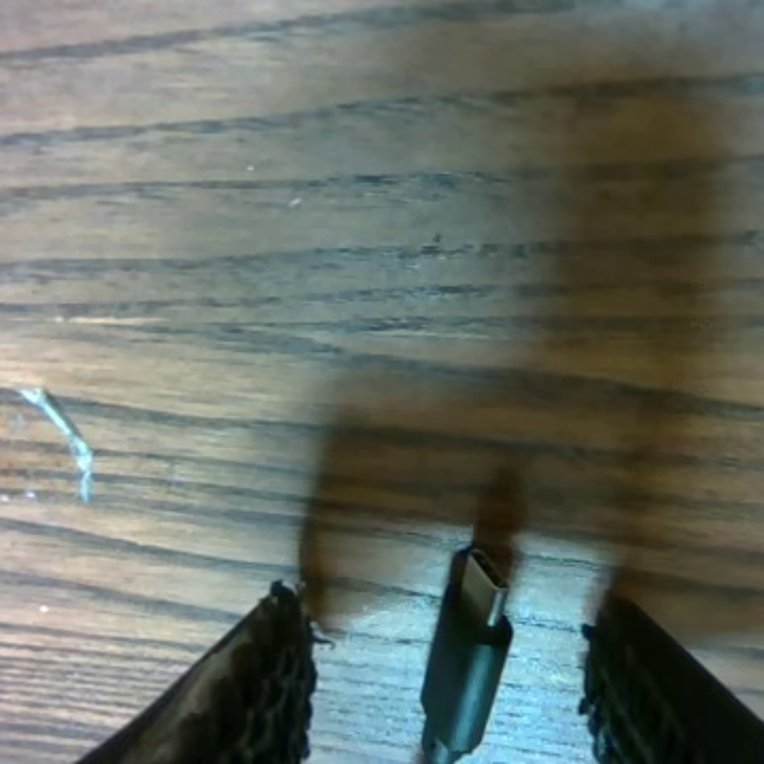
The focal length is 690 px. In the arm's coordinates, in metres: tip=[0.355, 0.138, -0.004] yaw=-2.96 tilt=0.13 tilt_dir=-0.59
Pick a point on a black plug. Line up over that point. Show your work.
Black plug: pixel (470, 644)
Where the gripper would land: (465, 630)
Gap right in the picture ≈ 0.001 m
Gap up in the picture ≈ 0.000 m
Picture right, in the arm's axes = (cos(yaw), sin(yaw)) = (cos(-2.96), sin(-2.96)) = (-0.984, -0.181)
Picture up, in the arm's axes = (-sin(yaw), cos(yaw)) = (0.181, -0.984)
Move = gap right × picture right + gap up × picture up = 0.001 × (-0.984, -0.181) + 0.000 × (0.181, -0.984) = (-0.001, 0.000) m
New position = tip + move = (0.355, 0.138) + (-0.001, 0.000) = (0.354, 0.138) m
Length of the move = √((-0.001)² + 0.000²) = 0.001 m
Lined up before the move (within 0.02 m)? 0.001 < 0.02, so yes
